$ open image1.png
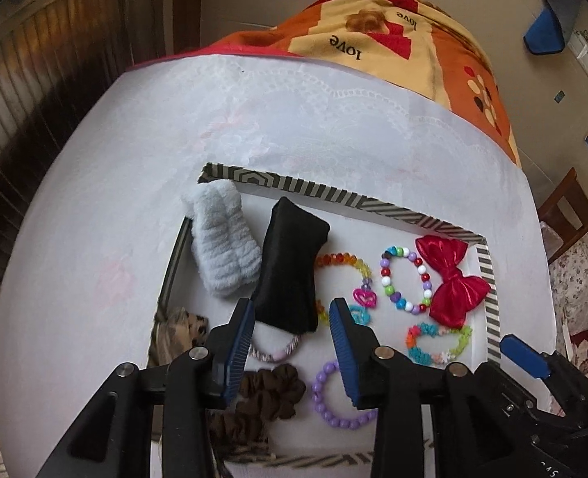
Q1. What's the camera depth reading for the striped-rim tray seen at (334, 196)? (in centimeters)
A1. approx. 22.9 cm

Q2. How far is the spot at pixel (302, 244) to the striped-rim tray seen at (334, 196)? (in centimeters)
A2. approx. 6.6 cm

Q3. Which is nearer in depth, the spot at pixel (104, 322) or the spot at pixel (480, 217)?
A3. the spot at pixel (104, 322)

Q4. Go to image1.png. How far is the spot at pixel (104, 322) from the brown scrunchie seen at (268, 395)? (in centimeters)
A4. approx. 14.8 cm

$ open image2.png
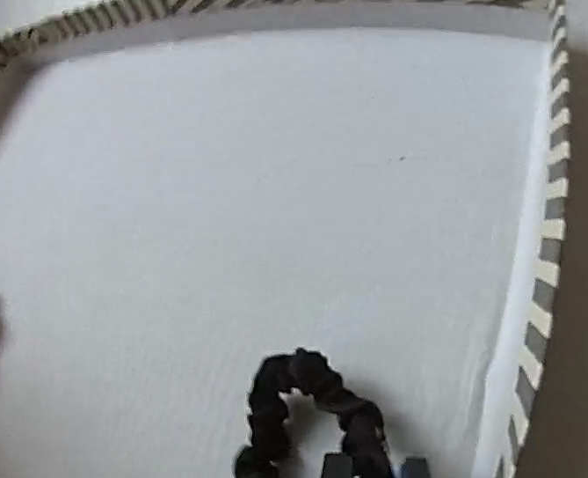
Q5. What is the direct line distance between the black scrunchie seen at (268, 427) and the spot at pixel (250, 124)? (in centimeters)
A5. approx. 12.4 cm

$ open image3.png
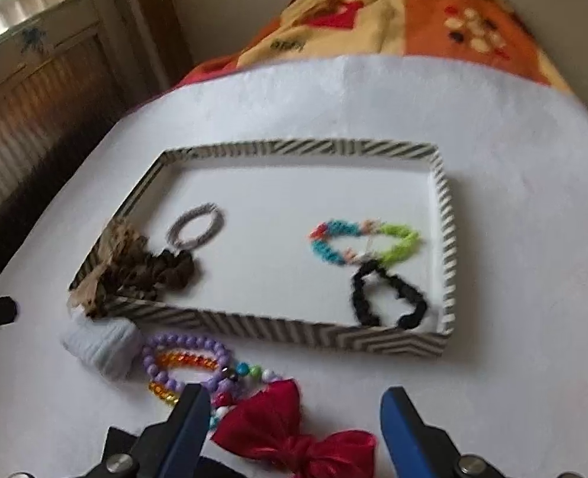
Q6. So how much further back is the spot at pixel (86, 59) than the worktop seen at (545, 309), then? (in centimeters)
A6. approx. 37.0 cm

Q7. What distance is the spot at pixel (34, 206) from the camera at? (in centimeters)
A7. approx. 55.4 cm

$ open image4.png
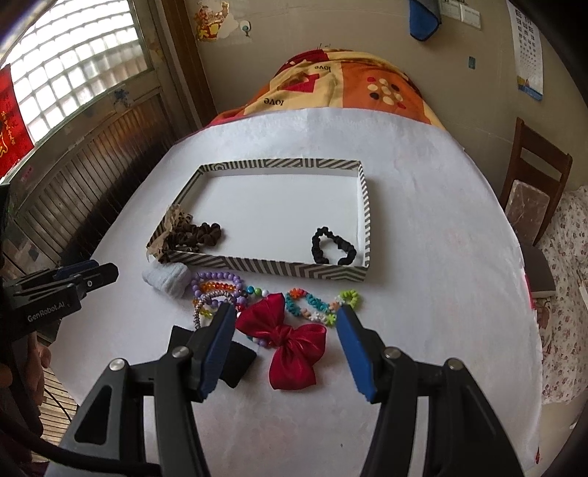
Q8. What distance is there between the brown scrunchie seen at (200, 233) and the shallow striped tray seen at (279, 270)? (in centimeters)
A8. approx. 14.0 cm

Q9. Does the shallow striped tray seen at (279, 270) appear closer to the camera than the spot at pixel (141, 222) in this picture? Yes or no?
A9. yes

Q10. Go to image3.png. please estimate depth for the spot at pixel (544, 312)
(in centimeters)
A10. approx. 24.2 cm

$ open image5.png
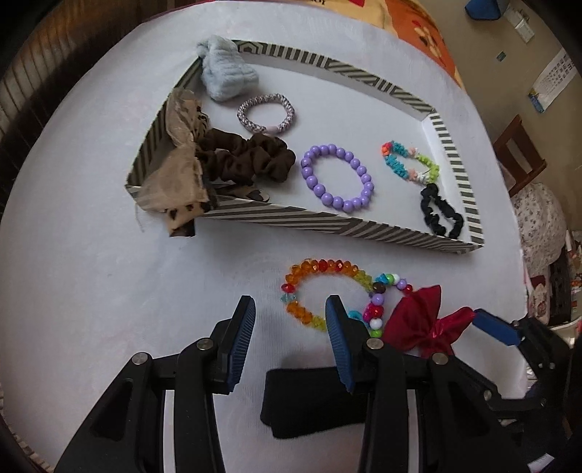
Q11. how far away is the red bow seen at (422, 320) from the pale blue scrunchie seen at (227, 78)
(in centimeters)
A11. approx. 26.2 cm

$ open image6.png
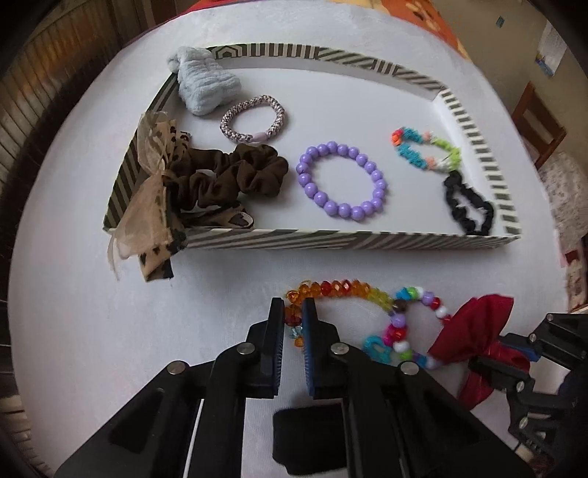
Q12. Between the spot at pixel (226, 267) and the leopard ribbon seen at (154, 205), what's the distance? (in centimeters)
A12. approx. 6.0 cm

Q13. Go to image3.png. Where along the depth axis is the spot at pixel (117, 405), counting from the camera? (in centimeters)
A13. approx. 24.4 cm

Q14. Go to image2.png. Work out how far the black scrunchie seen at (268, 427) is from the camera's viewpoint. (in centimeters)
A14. approx. 14.3 cm

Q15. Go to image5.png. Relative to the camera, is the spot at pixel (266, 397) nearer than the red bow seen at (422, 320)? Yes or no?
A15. yes

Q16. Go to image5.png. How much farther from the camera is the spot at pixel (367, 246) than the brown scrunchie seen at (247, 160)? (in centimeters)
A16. approx. 3.1 cm

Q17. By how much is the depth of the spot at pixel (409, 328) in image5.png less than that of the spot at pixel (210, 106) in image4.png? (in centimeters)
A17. 64.7 cm

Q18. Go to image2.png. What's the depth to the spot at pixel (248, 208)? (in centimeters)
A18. approx. 19.6 cm

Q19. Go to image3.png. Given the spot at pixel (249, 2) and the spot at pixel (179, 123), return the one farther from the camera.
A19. the spot at pixel (249, 2)

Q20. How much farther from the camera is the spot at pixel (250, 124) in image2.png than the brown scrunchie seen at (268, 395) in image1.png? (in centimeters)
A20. 6.7 cm

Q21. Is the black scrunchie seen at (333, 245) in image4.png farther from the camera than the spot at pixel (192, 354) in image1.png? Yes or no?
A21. yes

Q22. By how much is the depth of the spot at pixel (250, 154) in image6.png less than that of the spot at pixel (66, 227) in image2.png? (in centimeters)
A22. 9.1 cm

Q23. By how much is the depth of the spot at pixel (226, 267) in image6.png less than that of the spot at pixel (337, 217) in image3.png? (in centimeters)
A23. 21.2 cm

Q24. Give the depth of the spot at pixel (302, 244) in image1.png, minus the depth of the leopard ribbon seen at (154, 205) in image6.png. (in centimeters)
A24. 10.0 cm

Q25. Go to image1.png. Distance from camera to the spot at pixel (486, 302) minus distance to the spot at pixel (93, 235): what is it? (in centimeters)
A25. approx. 4.4 cm

